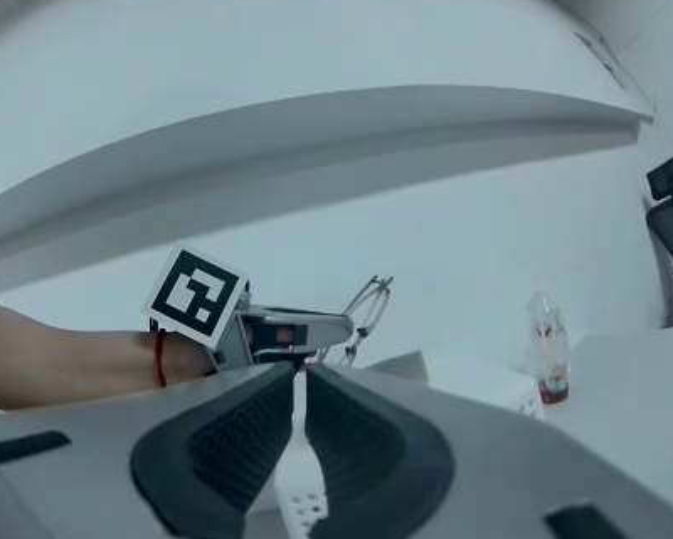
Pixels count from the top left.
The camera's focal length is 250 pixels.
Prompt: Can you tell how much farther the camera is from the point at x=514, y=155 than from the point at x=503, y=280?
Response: Close to 9.7 centimetres.

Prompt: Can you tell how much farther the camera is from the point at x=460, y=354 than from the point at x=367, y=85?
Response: Close to 13.1 centimetres.

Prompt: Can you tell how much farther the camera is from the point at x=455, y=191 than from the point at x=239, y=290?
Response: Close to 42.9 centimetres.

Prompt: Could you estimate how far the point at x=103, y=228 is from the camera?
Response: 41.7 centimetres.

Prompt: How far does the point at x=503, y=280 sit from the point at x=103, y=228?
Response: Just about 96.3 centimetres.

